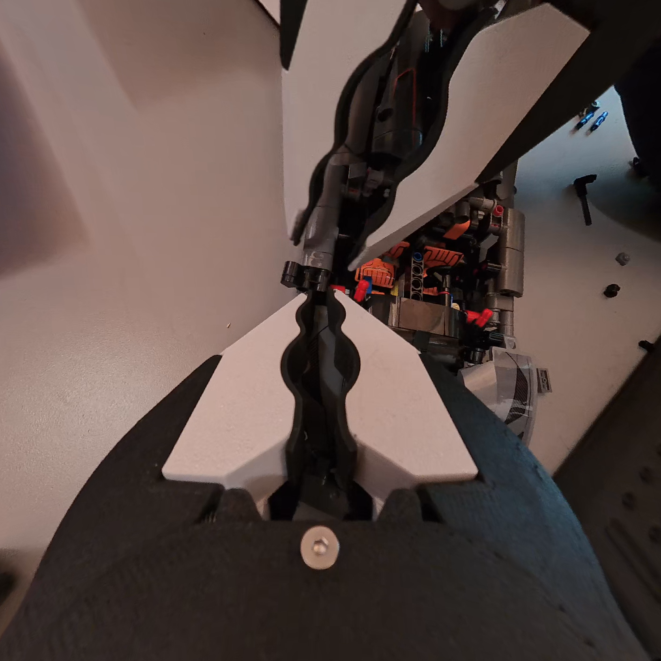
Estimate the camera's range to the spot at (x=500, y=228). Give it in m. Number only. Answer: 0.177
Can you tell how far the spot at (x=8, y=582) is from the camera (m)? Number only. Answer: 0.131
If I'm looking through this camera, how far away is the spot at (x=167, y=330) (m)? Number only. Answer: 0.173
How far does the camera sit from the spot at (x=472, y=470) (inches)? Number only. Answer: 2.6
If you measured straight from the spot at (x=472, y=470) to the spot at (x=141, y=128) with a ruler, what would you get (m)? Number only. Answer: 0.251
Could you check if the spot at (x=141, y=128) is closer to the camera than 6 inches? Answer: nope
